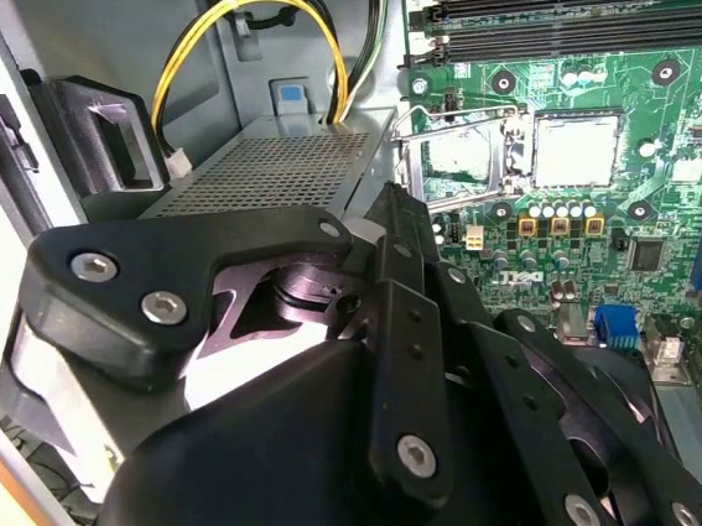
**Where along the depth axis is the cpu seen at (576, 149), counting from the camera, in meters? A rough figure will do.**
0.25 meters

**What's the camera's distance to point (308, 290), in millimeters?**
115 millimeters

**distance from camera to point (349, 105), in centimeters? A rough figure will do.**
26 centimeters

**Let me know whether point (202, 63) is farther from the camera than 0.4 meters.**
No

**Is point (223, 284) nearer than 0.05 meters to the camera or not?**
No

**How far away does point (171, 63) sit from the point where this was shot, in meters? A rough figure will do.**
0.20 meters

